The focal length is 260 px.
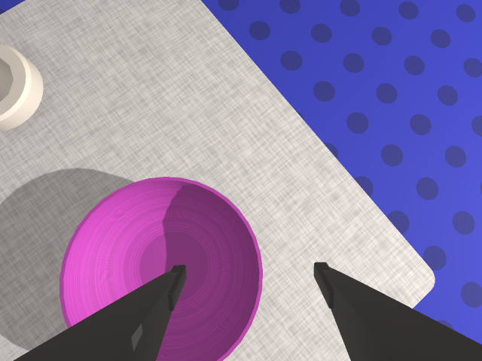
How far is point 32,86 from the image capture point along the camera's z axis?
0.843 ft

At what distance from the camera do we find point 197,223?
25.4 centimetres

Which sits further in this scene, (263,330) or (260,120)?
(260,120)

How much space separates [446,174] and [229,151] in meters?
0.24

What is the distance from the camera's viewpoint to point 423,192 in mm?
279

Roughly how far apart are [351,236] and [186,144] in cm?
19.7

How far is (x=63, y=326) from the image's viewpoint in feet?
0.78

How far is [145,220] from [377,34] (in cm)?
33.6

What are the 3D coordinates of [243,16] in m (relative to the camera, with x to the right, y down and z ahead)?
(0.002, -0.192, 0.300)

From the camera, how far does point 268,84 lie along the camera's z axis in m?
0.29

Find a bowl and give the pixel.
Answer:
(157, 242)

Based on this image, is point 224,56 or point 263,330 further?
point 224,56

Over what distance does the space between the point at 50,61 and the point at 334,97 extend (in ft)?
1.03

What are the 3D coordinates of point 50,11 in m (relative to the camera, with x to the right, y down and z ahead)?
(-0.213, -0.189, 0.287)

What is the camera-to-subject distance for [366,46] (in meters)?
0.30

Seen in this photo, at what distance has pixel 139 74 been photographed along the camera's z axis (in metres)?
0.28

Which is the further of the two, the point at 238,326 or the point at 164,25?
the point at 164,25

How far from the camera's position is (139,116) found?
0.898ft
